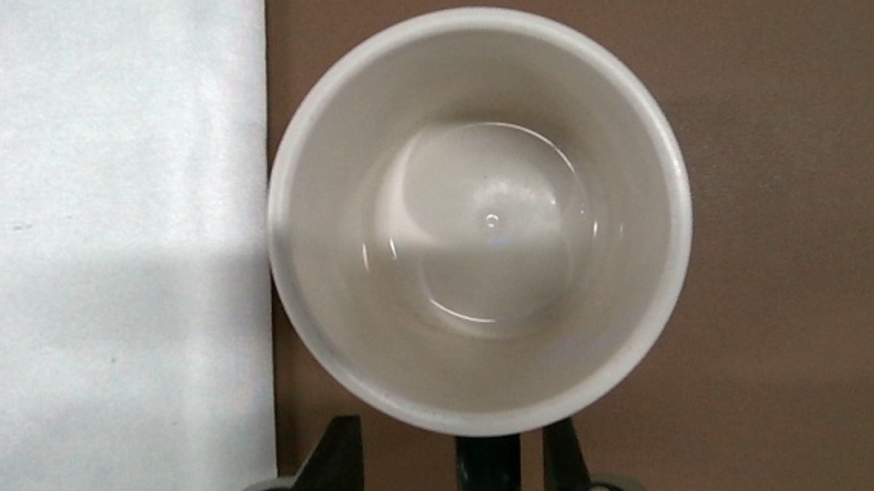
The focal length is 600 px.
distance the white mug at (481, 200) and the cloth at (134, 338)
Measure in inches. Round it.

6 in

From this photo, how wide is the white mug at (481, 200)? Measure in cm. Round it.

9 cm

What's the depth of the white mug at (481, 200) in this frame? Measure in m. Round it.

0.22 m

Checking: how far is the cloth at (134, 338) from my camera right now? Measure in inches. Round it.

9 in

